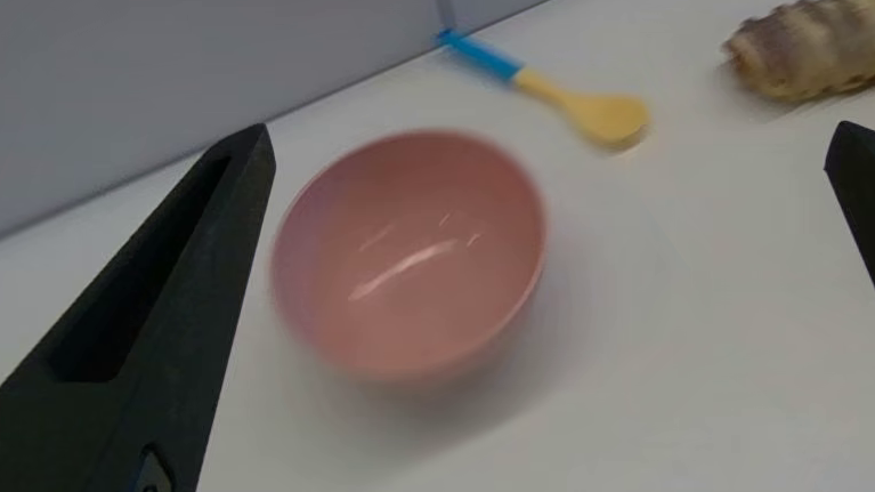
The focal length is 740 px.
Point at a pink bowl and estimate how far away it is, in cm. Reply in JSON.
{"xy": [411, 252], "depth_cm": 44.6}
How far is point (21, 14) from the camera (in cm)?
43.8
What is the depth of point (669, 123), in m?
0.497
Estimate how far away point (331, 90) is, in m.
0.571
